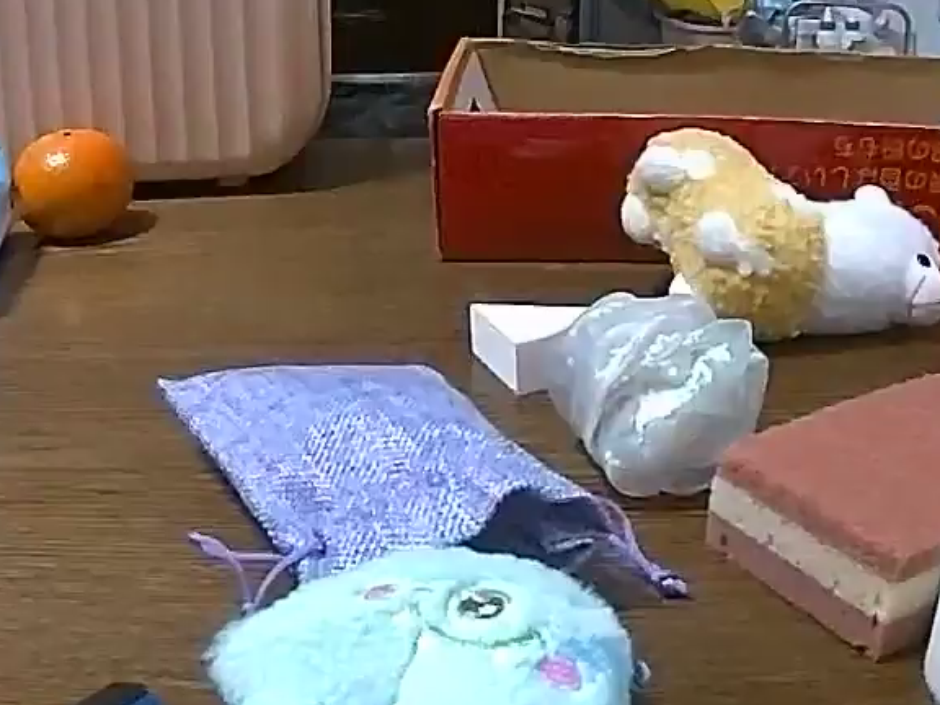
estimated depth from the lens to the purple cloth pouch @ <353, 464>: 309 mm.
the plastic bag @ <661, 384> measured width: 63 mm.
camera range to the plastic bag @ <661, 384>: 352 mm.
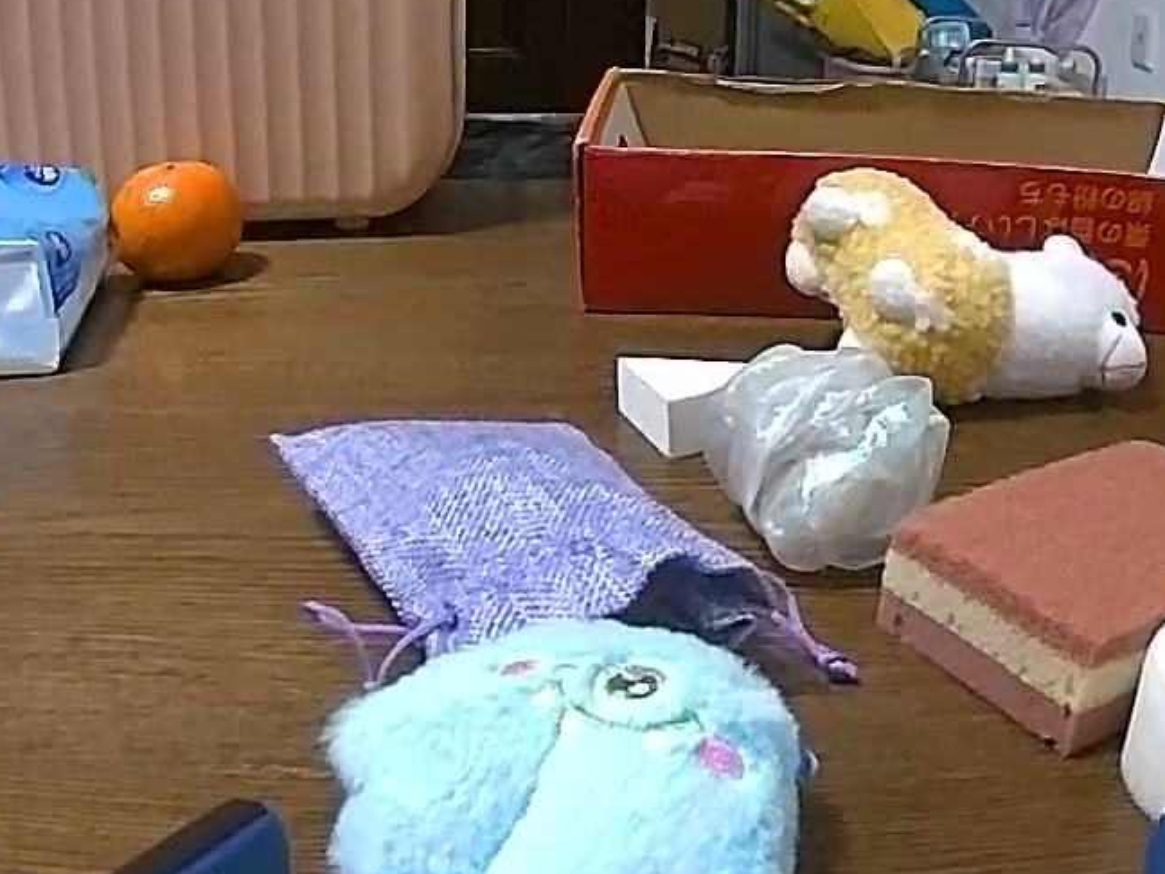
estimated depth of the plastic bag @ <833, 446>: 349 mm.
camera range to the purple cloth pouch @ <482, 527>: 305 mm.
